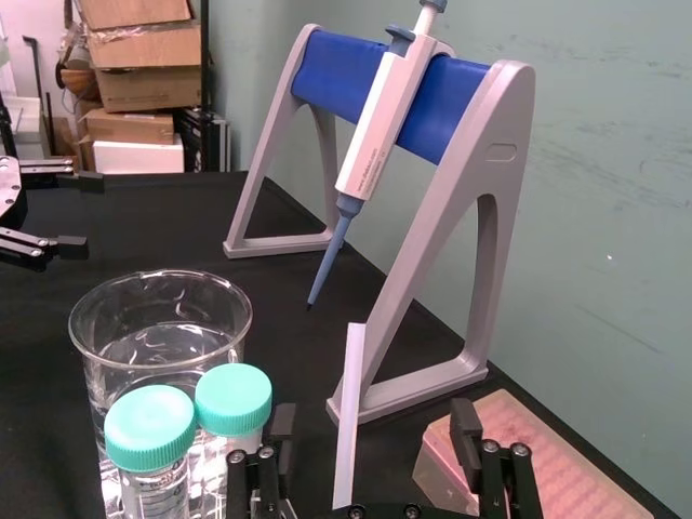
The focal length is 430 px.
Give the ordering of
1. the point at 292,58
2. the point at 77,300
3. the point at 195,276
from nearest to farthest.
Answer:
the point at 195,276, the point at 77,300, the point at 292,58

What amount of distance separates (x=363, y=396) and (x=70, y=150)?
8.686 ft

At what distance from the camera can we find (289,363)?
1.278 ft

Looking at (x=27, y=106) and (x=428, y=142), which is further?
(x=27, y=106)

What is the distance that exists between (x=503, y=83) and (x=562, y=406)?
1.981 feet

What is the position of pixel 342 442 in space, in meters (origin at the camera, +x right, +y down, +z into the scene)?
(-0.003, 0.066, 0.158)

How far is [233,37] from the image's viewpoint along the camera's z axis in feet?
5.146

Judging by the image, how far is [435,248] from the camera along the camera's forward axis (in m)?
0.288

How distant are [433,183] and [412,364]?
20.6 centimetres

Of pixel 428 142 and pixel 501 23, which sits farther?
pixel 501 23

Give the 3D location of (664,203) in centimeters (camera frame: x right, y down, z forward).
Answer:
(39.1, -7.8, 52.6)

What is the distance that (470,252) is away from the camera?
774mm

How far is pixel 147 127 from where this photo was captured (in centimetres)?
161.7

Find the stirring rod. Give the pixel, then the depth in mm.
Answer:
[348, 416], 159 mm

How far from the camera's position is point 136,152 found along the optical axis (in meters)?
1.608

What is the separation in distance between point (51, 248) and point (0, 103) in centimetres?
101.6

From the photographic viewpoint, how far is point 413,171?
0.866m

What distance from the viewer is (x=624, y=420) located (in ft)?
1.979
